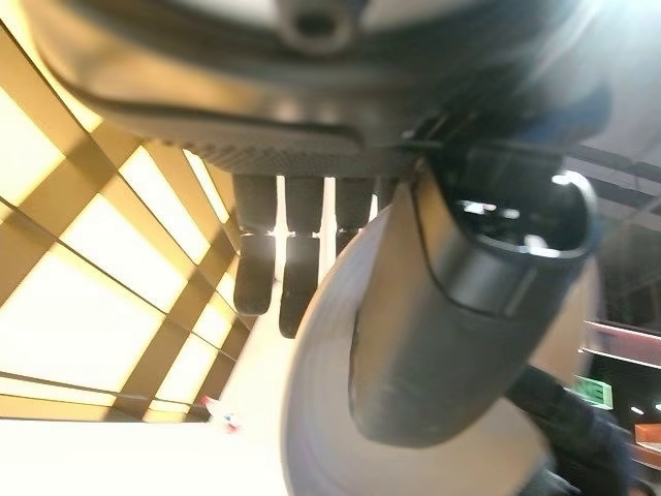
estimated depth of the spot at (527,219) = 6.1 centimeters
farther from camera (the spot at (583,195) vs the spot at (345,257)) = the spot at (345,257)
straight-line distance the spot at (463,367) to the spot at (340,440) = 9.4 centimeters
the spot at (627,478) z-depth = 15.8 centimeters
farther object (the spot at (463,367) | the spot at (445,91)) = the spot at (463,367)
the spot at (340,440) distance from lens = 14.2 centimeters
